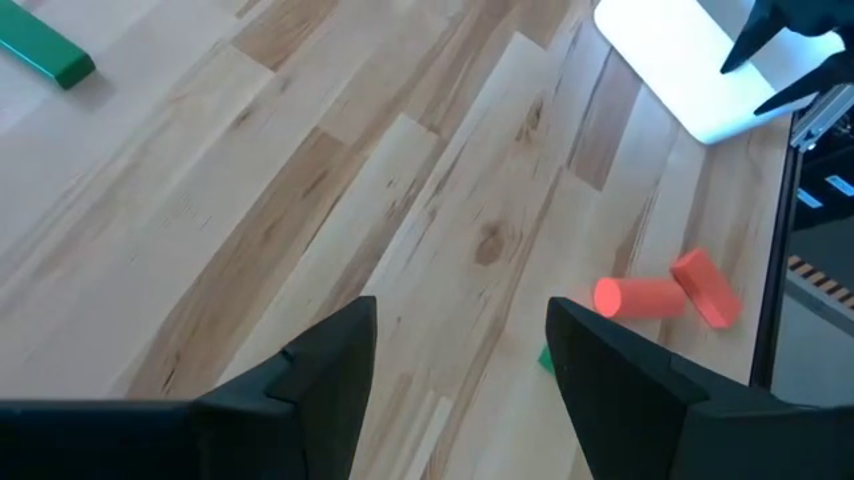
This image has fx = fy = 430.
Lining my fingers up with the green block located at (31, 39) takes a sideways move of 25 cm to the left.
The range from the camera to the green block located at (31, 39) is 25 cm.
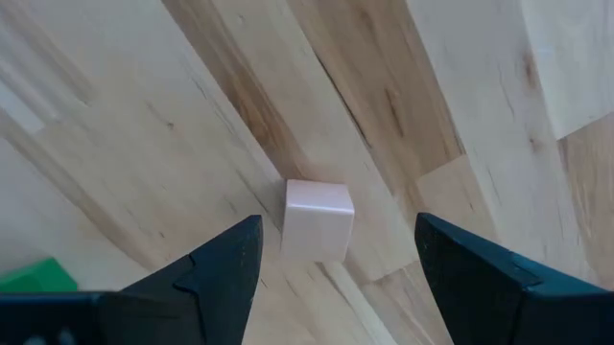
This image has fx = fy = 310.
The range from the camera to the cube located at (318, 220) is 14 cm.
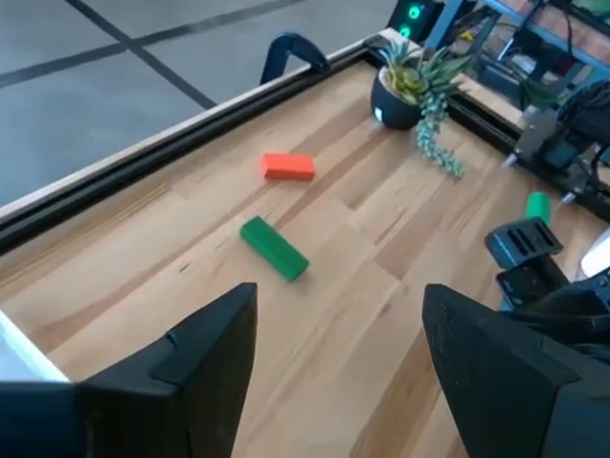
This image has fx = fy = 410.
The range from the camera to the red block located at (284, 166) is 49 cm.
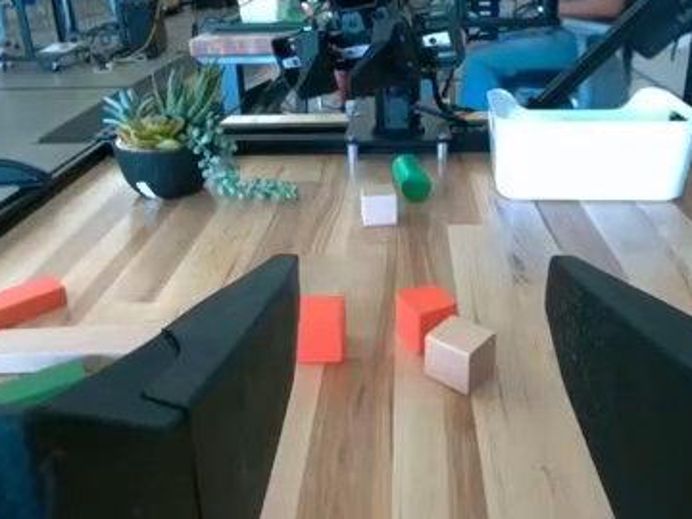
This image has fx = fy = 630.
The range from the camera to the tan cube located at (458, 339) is 36 cm.
